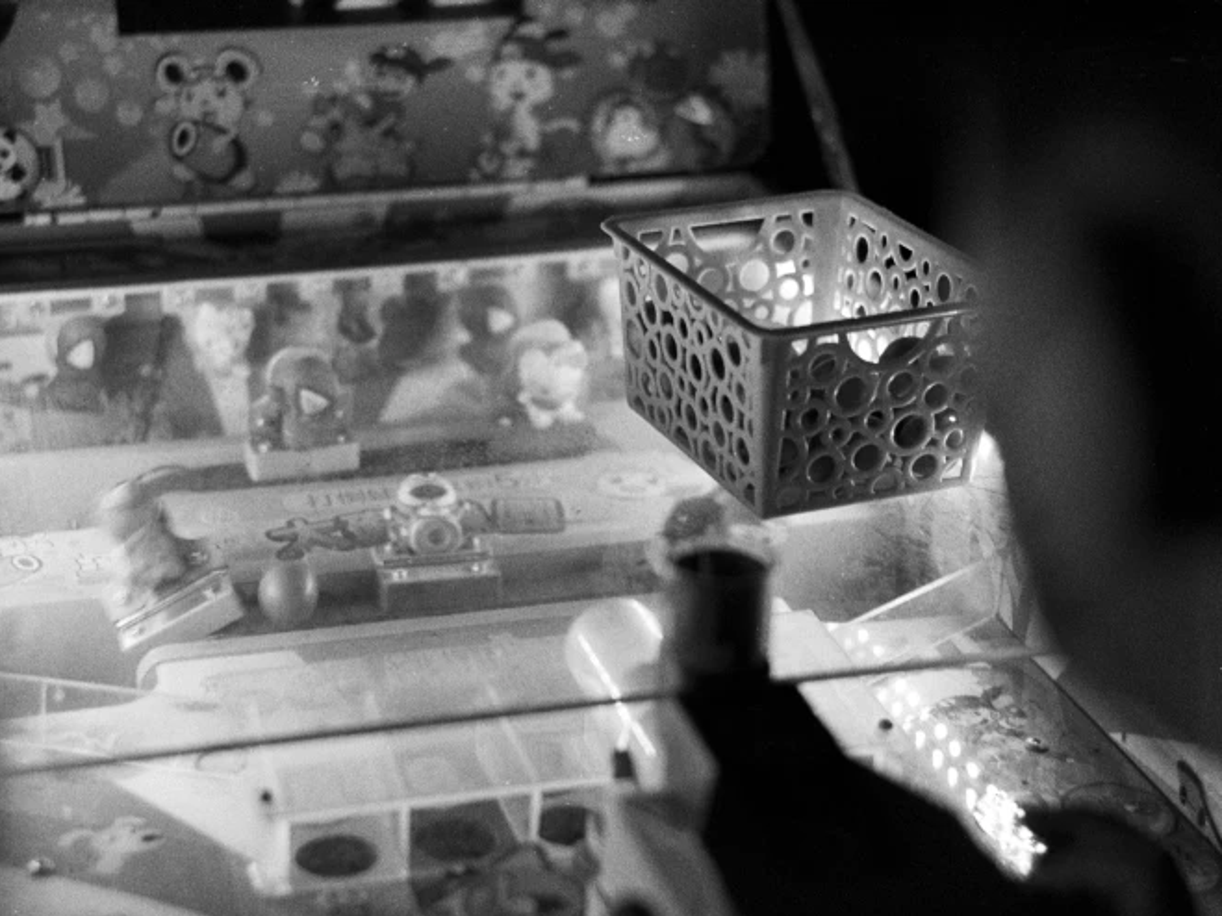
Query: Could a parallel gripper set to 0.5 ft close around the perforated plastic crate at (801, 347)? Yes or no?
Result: no
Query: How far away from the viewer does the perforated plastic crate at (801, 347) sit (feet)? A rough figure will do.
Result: The depth is 5 ft.
